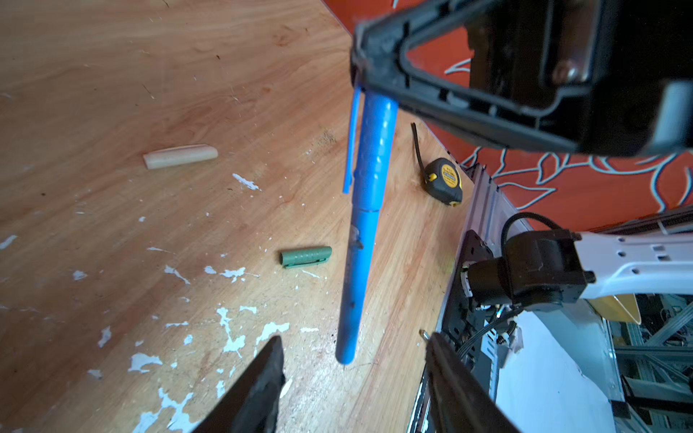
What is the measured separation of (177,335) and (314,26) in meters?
0.467

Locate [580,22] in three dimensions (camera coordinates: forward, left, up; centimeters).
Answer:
(7.6, -7.1, 5.4)

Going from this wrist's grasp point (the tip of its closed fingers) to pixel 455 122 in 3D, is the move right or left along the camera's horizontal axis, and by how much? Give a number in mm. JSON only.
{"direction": "right", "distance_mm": 39}

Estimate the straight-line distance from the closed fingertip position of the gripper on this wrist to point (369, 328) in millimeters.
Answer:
199

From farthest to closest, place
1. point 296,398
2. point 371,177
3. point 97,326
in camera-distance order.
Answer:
1. point 296,398
2. point 97,326
3. point 371,177

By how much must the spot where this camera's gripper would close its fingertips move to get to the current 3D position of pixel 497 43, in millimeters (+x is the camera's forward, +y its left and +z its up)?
(8, -62, 116)

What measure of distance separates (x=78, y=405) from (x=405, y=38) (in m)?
0.262

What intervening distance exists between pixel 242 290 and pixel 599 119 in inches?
9.89

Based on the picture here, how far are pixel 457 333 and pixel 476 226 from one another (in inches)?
8.55

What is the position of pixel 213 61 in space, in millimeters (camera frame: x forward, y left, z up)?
(295, 169, 166)

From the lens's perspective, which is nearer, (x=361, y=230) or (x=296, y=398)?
(x=361, y=230)

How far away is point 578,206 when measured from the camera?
54.6 centimetres

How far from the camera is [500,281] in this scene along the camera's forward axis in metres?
0.337

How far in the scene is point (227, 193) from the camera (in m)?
0.247

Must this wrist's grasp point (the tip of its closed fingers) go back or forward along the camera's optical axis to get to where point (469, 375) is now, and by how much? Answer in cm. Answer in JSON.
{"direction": "back", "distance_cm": 2.6}

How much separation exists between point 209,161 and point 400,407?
31.7 centimetres

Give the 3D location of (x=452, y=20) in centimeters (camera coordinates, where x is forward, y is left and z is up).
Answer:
(8.0, -3.3, 5.8)

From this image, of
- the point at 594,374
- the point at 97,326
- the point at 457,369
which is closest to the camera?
the point at 457,369

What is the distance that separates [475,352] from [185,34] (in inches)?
21.18

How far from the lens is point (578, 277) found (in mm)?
269

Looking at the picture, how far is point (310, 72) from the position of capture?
38.3 centimetres

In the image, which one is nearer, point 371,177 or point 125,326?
point 371,177

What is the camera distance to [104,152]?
20.5 centimetres

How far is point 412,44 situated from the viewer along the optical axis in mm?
82

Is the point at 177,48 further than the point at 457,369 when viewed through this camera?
Yes

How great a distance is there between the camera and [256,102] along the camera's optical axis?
1.007 feet

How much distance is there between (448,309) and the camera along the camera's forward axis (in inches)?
13.87
